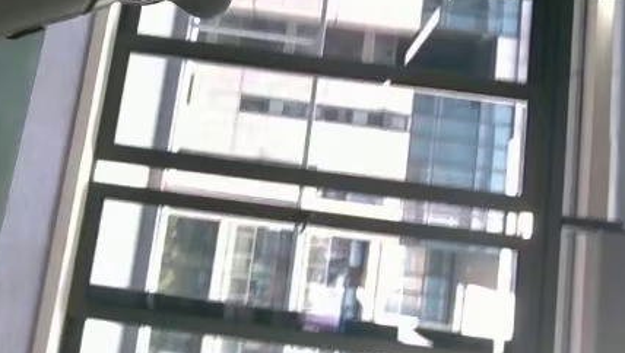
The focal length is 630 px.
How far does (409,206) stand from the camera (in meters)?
2.21

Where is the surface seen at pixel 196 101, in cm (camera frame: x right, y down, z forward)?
(-42.5, -27.7, 228.3)

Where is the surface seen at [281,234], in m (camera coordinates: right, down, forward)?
(-0.111, 0.196, 2.218)

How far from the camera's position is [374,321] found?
7.110 feet

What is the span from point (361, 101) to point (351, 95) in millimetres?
42

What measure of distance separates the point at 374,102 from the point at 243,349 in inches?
37.80

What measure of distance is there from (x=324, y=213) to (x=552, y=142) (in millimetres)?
814

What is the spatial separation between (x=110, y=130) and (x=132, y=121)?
86 millimetres

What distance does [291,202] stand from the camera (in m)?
2.23

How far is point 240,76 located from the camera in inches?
90.18

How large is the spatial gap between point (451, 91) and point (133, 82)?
3.796 ft

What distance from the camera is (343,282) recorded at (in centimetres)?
218.8

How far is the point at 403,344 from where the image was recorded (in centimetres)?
214.9

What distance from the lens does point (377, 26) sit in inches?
90.45

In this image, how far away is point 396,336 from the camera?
2157 mm

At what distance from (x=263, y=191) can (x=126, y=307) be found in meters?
0.61

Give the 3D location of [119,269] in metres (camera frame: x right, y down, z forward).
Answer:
(-0.667, 0.315, 2.195)

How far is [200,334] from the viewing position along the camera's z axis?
2.18 metres
